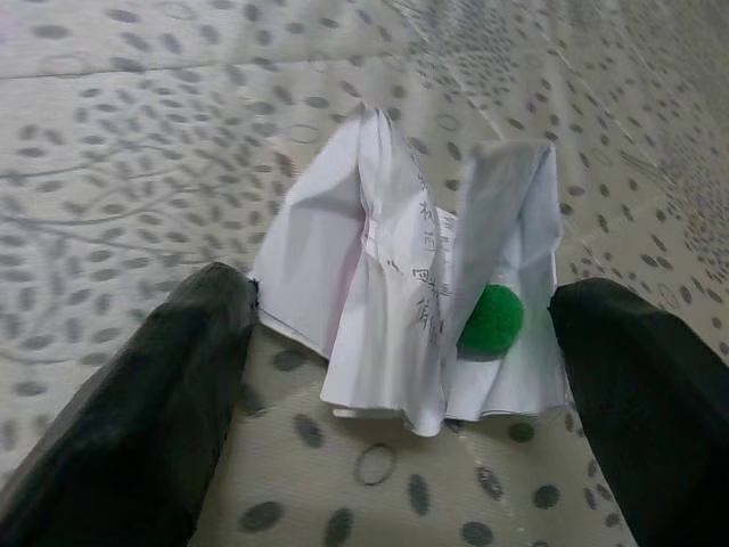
**depth of pixel column 680, row 181
Give it in inches. Just the number.**
10

**the green ball near column 493, row 318 vs pixel column 591, row 164, which is further away**
pixel column 591, row 164

**What's the distance from my viewpoint to pixel column 324, row 244 (inches)? Just the number.**
4

**Does pixel column 645, row 268 appear deeper in the image than pixel column 332, row 471? (yes/no)**
Yes.

**Depth comparison between pixel column 518, row 66 and pixel column 46, row 390: which is farther?**
pixel column 518, row 66

**Not the pixel distance, the real one: how far is the green ball near column 493, row 318 from pixel column 46, row 390 (inches)? Just the number.**
4

**Distance from pixel column 332, row 471 to pixel column 324, row 244 (inches)? Just the number.**
2

